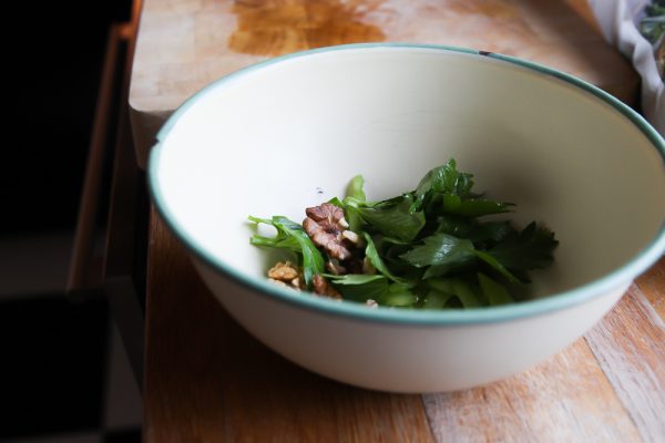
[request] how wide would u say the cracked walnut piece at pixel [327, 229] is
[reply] 1.8 centimeters
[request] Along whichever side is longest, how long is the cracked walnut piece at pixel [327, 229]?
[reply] 2.8 centimeters
